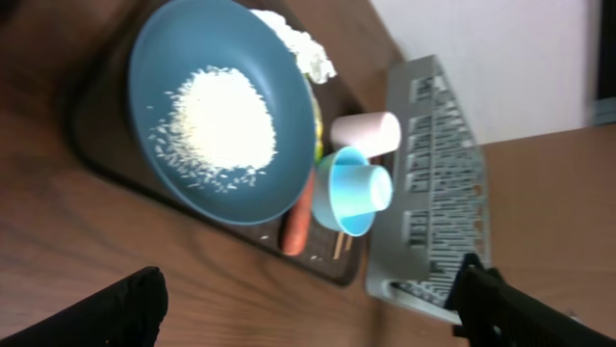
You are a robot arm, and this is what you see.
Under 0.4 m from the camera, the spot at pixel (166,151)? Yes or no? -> yes
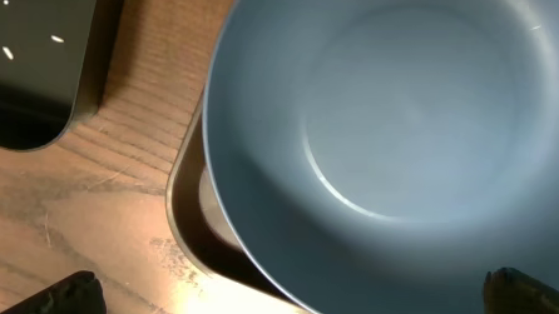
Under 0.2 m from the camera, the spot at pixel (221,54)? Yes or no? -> yes
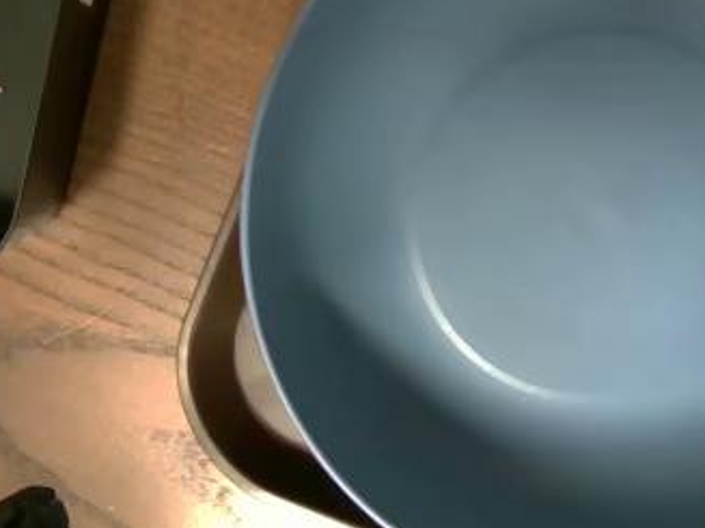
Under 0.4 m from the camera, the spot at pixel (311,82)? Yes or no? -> yes
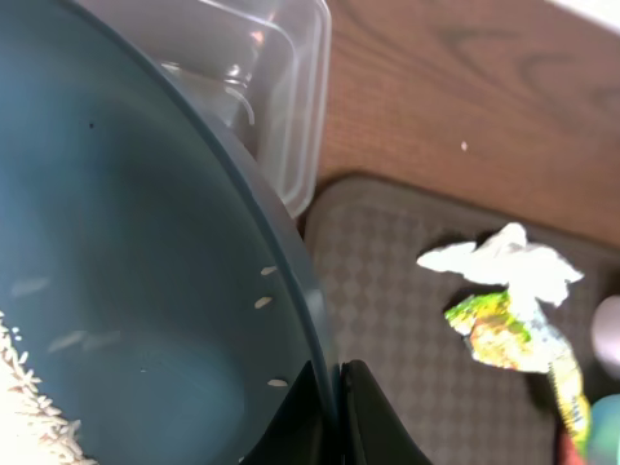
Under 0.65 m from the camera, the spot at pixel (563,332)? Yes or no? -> yes
